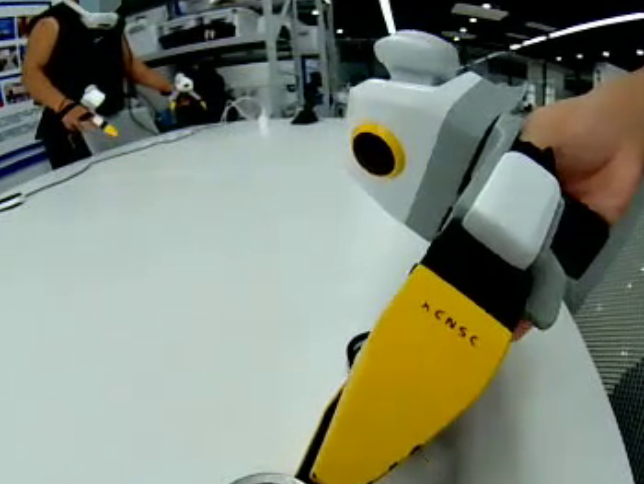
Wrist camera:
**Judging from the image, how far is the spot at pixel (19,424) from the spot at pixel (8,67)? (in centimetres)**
250.2 centimetres

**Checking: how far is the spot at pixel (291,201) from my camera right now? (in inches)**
19.0 inches

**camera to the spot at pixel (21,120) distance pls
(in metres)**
1.777 metres

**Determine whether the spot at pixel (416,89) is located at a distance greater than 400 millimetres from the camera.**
no

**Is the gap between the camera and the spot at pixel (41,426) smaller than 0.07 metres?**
no

